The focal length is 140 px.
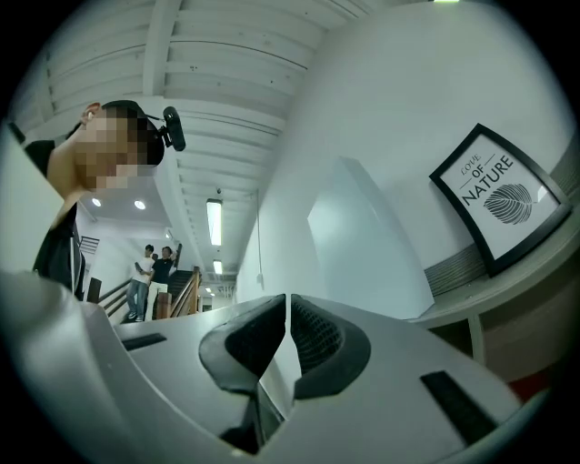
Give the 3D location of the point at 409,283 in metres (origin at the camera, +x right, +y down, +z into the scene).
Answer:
(0.154, 0.067, 0.138)

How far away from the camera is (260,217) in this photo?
1.53 metres

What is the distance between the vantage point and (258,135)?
4.125ft

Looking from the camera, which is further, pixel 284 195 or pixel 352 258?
pixel 284 195

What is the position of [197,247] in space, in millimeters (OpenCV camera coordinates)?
(-2210, 365, 2929)

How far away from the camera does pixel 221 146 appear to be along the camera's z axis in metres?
1.30

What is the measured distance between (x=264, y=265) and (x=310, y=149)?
1.00 m

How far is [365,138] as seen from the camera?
1.106ft

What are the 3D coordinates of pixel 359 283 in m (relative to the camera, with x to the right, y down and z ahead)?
(0.125, 0.093, 0.223)

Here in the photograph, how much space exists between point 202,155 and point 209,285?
14.839ft

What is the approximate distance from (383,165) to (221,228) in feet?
6.88

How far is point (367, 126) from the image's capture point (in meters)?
0.33

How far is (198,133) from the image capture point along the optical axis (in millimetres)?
1109

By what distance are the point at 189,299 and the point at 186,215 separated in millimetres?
2283

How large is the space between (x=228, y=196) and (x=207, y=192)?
311mm

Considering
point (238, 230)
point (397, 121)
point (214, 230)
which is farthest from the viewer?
point (238, 230)

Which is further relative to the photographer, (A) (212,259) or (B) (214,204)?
(A) (212,259)

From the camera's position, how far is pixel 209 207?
5.037 feet

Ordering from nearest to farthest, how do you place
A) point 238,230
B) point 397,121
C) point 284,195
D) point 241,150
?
point 397,121
point 284,195
point 241,150
point 238,230

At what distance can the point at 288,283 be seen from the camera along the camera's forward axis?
2.457 feet

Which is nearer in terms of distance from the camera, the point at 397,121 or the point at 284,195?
the point at 397,121

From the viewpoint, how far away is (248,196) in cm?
198.1

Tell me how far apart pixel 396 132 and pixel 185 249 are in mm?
3448
